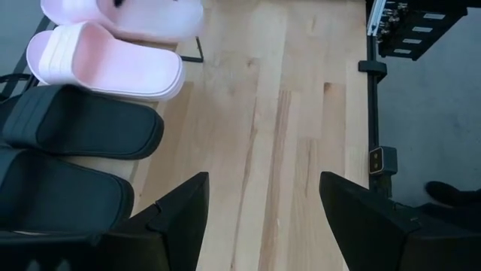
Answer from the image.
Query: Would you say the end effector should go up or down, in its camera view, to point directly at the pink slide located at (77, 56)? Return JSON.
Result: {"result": "up"}
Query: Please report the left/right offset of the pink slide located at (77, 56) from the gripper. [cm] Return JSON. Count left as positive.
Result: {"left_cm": 23.6}
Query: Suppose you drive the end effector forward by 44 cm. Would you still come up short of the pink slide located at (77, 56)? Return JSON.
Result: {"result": false}
